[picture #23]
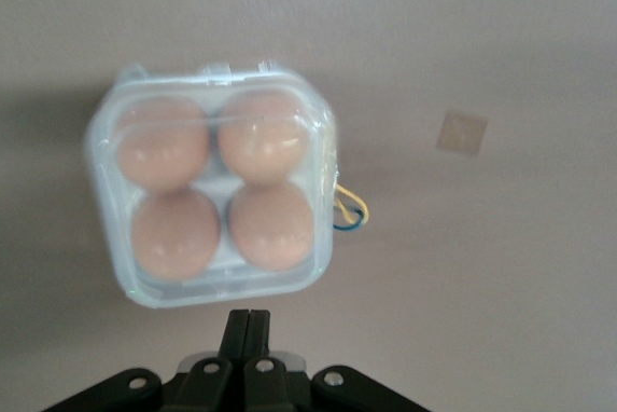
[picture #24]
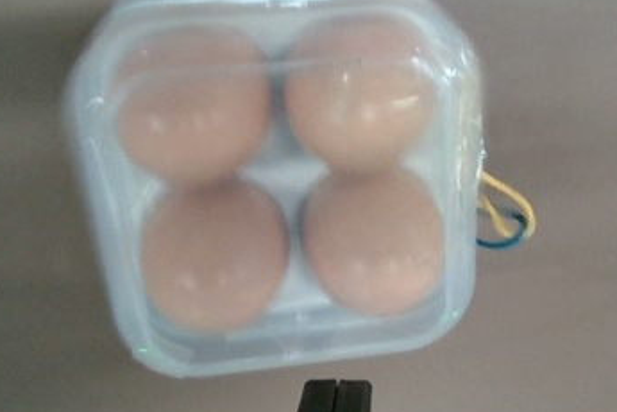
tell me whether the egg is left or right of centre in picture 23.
Left

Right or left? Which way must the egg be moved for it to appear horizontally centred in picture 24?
Right

